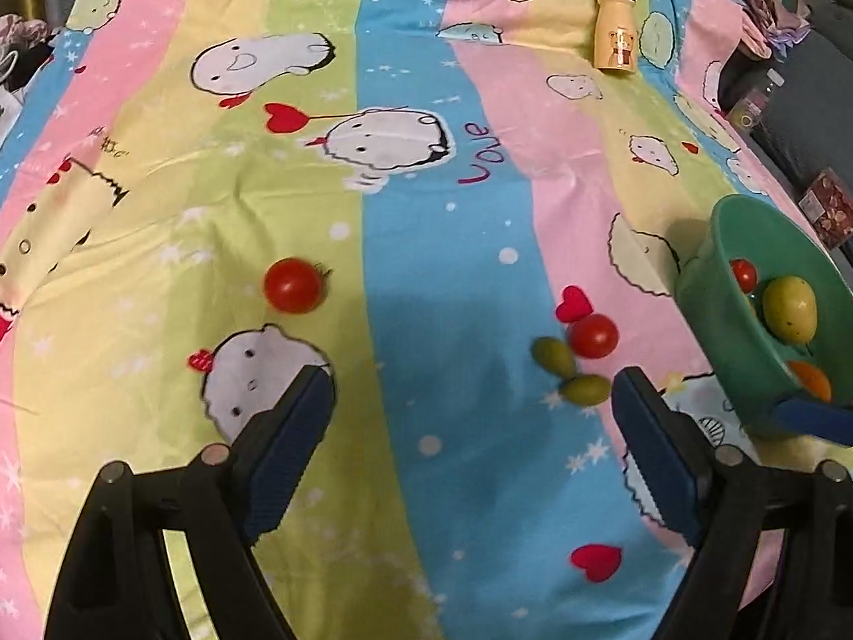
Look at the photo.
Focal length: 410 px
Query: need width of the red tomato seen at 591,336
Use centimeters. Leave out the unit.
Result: 3
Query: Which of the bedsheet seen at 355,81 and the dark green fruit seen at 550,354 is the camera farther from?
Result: bedsheet
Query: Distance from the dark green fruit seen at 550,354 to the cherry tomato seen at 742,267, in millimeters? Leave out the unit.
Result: 220
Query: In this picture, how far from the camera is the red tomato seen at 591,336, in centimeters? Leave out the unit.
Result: 23
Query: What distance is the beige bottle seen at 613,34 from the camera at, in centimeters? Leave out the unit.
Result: 51
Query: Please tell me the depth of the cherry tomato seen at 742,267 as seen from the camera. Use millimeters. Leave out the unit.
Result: 311
